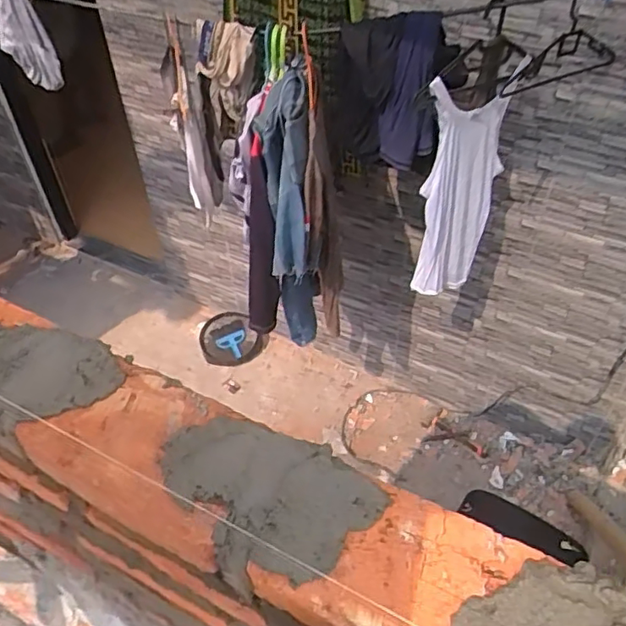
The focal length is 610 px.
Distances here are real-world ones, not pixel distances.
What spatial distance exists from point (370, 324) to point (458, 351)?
0.367m

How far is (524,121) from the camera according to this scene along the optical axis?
1591mm

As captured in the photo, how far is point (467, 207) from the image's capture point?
1552mm

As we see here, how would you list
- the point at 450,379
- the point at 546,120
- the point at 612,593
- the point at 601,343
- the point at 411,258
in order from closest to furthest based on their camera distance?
the point at 612,593 < the point at 546,120 < the point at 601,343 < the point at 411,258 < the point at 450,379

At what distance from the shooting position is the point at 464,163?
1452 mm

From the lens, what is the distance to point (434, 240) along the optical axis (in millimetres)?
1641

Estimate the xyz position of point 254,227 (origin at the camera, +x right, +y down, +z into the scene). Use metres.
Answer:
(-0.150, -0.218, 1.541)

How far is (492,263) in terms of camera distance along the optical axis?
1914mm

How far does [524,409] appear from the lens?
2242 mm

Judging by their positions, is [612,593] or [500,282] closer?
[612,593]

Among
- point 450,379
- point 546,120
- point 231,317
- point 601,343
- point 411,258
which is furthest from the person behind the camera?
point 231,317

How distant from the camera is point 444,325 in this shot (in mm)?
2201

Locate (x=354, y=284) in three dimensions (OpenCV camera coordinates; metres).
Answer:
(0.160, -0.108, 2.319)

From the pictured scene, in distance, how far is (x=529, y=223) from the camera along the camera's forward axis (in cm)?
176.8

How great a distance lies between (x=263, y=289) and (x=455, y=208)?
551 mm

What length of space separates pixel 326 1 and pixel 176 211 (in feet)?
4.141

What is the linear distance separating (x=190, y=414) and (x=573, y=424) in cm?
199.7

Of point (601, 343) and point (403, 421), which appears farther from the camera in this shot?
point (403, 421)

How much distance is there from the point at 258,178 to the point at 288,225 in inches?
5.26

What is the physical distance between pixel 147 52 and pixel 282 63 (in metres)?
0.851

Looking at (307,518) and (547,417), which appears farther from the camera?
(547,417)

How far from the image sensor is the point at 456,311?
213.1 centimetres

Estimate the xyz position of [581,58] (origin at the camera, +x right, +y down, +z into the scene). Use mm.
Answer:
(601, -568, 1355)
